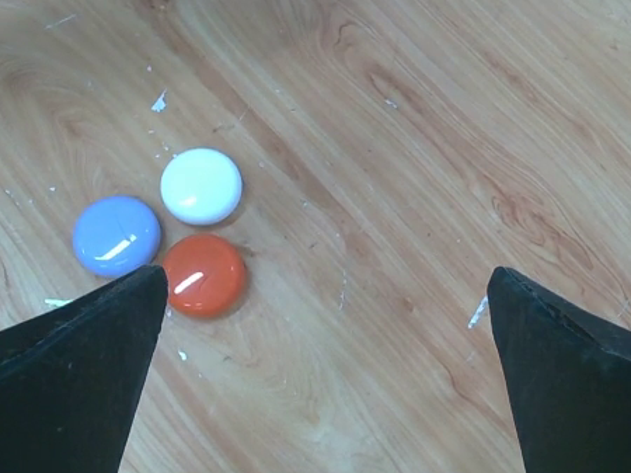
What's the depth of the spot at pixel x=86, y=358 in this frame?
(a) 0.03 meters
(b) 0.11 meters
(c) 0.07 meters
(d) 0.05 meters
b
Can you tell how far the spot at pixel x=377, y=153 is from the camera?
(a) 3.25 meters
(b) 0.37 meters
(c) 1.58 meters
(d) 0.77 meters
b
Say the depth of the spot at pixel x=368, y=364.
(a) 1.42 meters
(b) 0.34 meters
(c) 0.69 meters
b
